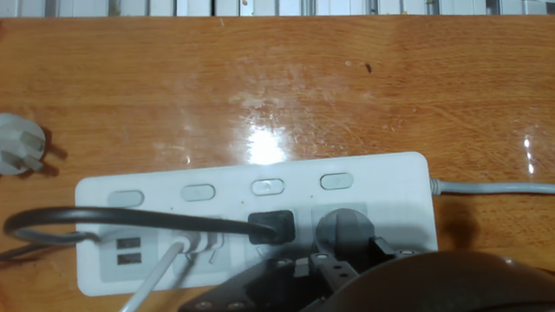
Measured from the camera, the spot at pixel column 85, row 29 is 0.277 m away.
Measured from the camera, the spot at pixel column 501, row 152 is 0.274 m away.
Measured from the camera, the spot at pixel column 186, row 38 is 0.278 m away.
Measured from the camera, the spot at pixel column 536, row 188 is 0.264 m away.
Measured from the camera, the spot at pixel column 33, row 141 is 0.249 m away.
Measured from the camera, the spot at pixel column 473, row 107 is 0.277 m away.
